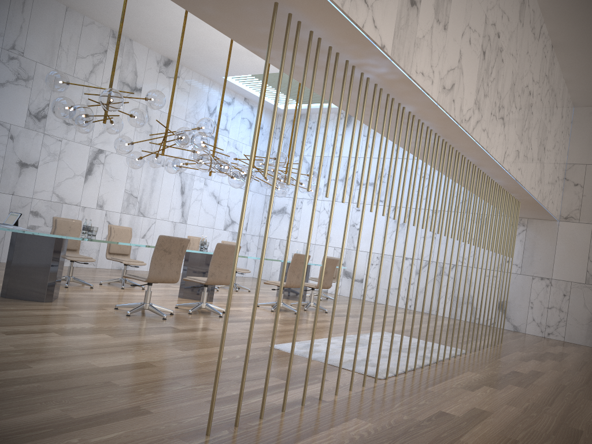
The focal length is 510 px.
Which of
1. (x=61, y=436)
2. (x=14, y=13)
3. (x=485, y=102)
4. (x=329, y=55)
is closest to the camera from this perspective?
(x=61, y=436)

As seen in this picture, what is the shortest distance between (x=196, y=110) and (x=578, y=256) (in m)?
9.35

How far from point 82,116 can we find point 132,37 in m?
5.69

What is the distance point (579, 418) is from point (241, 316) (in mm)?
4329

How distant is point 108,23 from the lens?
411 inches

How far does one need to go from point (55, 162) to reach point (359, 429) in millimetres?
8776

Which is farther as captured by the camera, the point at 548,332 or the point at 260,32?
the point at 548,332

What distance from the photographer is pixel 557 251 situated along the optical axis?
10930 millimetres

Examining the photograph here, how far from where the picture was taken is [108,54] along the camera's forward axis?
1070 cm

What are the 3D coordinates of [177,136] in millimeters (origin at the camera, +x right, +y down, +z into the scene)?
(-1645, -1189, 7099)

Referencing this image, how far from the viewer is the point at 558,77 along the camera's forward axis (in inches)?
360

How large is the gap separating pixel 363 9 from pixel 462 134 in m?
2.52

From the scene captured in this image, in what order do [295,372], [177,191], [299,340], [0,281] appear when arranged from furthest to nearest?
[177,191] > [0,281] > [299,340] > [295,372]

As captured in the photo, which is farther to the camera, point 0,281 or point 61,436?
point 0,281

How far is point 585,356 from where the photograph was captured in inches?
344

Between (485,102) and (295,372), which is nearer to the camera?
(295,372)

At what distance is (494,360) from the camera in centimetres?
684

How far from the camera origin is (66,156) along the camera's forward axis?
10.1 meters

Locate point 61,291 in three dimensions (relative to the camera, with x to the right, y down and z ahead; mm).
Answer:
(-3220, 957, 7041)

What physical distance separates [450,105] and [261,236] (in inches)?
438

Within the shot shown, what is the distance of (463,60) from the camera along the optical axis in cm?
484

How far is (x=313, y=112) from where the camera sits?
14.8m

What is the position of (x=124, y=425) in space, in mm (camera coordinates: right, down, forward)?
(-929, 1097, 2768)
